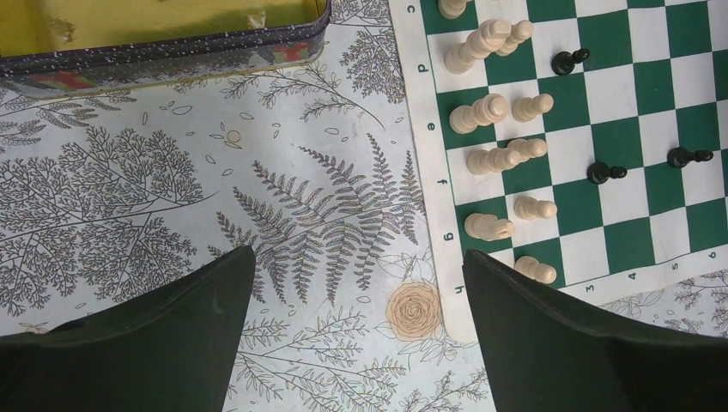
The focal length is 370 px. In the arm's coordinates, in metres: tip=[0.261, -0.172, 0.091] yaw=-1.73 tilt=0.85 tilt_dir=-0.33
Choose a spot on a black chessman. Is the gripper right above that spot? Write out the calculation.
Black chessman: at (681, 156)
Going straight down, the gripper lands at: (336, 234)
Offset right in the picture ≈ 0.252 m
Offset up in the picture ≈ 0.054 m
Picture right, in the arm's axes = (cos(yaw), sin(yaw)) = (cos(-1.73), sin(-1.73)) = (-0.159, -0.987)
Picture up, in the arm's axes = (-sin(yaw), cos(yaw)) = (0.987, -0.159)
Move = offset right * picture right + offset up * picture up = 0.252 * (-0.159, -0.987) + 0.054 * (0.987, -0.159) = (0.013, -0.257) m
Target = tip + move = (0.261, -0.172) + (0.013, -0.257) = (0.274, -0.429) m
Distance to move = sqrt(0.013^2 + (-0.257)^2) = 0.257 m
Lined up (within 0.02 m)? 0.257 >= 0.02, so no
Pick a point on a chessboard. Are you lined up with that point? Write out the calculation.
Chessboard: at (633, 236)
Going straight down, the gripper lands at: (336, 234)
Offset right in the picture ≈ 0.221 m
Offset up in the picture ≈ -0.005 m
Picture right, in the arm's axes = (cos(yaw), sin(yaw)) = (cos(-1.73), sin(-1.73)) = (-0.159, -0.987)
Picture up, in the arm's axes = (-sin(yaw), cos(yaw)) = (0.987, -0.159)
Move = offset right * picture right + offset up * picture up = 0.221 * (-0.159, -0.987) + (-0.005) * (0.987, -0.159) = (-0.040, -0.217) m
Target = tip + move = (0.261, -0.172) + (-0.040, -0.217) = (0.221, -0.389) m
Distance to move = sqrt((-0.040)^2 + (-0.217)^2) = 0.221 m
Lined up (within 0.02 m)? 0.221 >= 0.02, so no
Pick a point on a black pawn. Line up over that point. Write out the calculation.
Black pawn: at (565, 60)
Going straight down, the gripper lands at: (336, 234)
Offset right in the picture ≈ 0.152 m
Offset up in the picture ≈ 0.115 m
Picture right, in the arm's axes = (cos(yaw), sin(yaw)) = (cos(-1.73), sin(-1.73)) = (-0.159, -0.987)
Picture up, in the arm's axes = (-sin(yaw), cos(yaw)) = (0.987, -0.159)
Move = offset right * picture right + offset up * picture up = 0.152 * (-0.159, -0.987) + 0.115 * (0.987, -0.159) = (0.089, -0.168) m
Target = tip + move = (0.261, -0.172) + (0.089, -0.168) = (0.350, -0.340) m
Distance to move = sqrt(0.089^2 + (-0.168)^2) = 0.190 m
Lined up before moving (within 0.02 m)? 0.190 >= 0.02, so no
